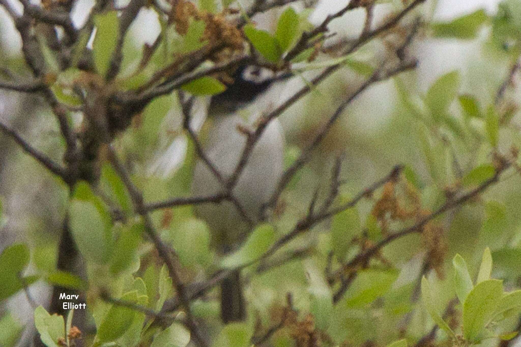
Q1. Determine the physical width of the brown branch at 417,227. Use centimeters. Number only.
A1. 0.4

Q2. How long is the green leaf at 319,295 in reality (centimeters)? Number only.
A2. 2.4

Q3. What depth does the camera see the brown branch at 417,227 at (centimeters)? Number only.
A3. 43.0

